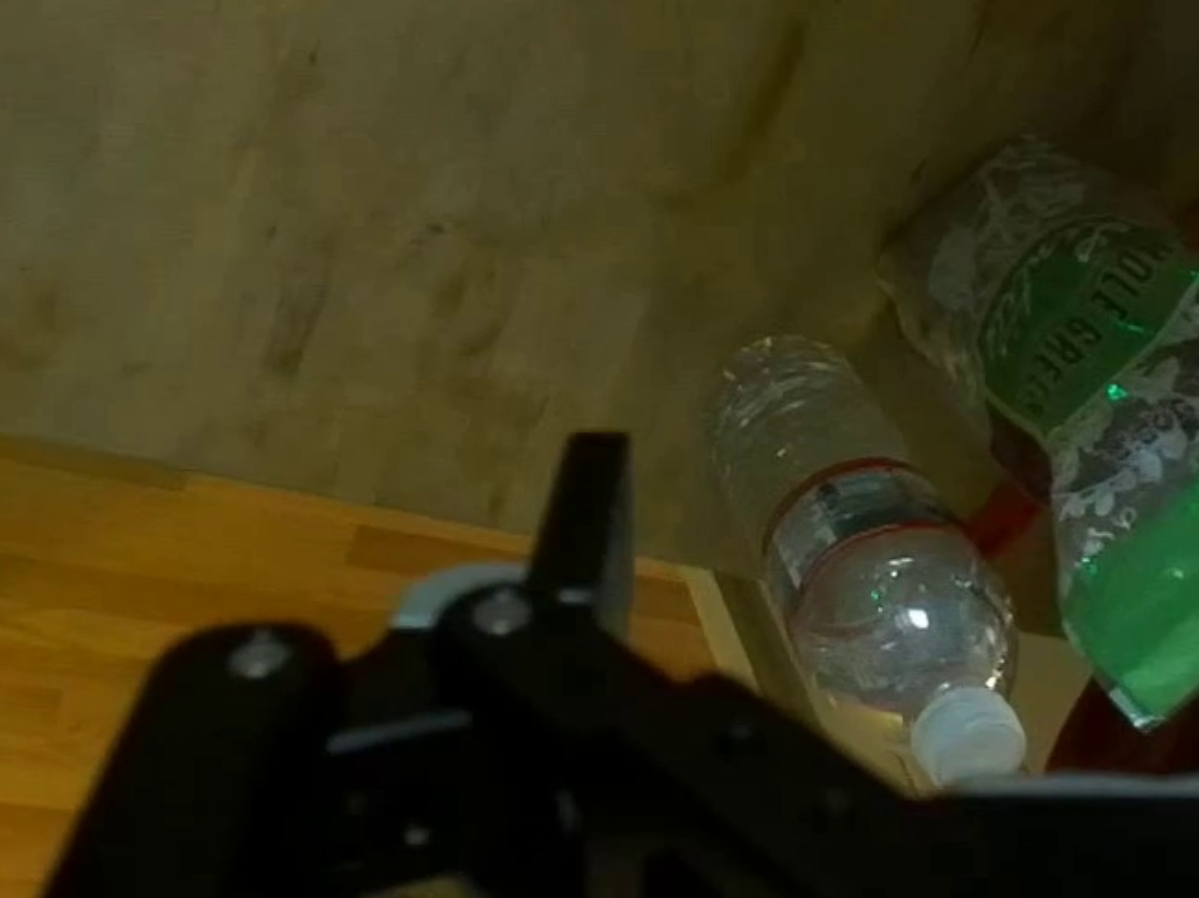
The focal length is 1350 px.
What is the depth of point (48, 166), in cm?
41.5
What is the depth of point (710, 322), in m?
0.498
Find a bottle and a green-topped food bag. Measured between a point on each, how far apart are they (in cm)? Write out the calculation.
Bottle: pixel (892, 602), depth: about 37.2 cm
Green-topped food bag: pixel (1187, 391), depth: about 36.4 cm
Offset across the image: about 9.8 cm
Depth offset = 37.2 - 36.4 = 0.8 cm
Distance = sqrt(offset across the image^2 + depth offset^2) = sqrt(9.8^2 + 0.8^2) = 9.8 cm
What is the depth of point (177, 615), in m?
1.506
